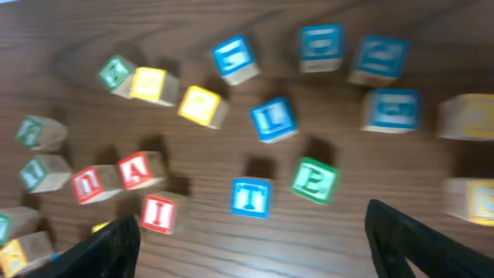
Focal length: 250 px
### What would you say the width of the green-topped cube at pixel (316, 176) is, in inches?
Approximately 1.2 in.

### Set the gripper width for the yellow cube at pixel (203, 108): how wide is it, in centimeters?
I'd estimate 4.2 cm.

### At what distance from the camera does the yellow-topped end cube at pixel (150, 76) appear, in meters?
0.243 m or so.

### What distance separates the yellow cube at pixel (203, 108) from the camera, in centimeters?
22.6 cm from the camera.

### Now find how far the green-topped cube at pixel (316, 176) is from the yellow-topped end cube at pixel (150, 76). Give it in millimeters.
Looks like 179 mm.

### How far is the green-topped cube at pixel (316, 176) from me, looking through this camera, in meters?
That's 0.198 m.

